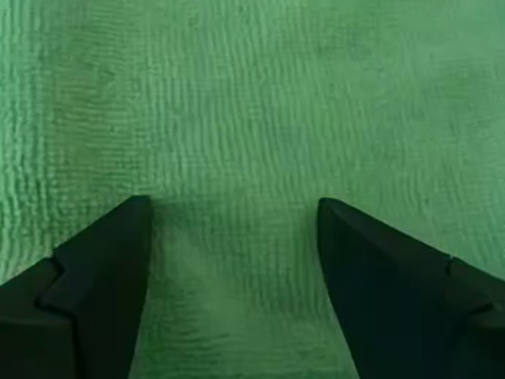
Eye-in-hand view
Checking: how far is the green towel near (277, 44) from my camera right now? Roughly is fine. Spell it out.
twelve centimetres
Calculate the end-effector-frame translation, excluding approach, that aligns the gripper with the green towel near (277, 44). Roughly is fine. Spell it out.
one centimetre to the right and four centimetres up
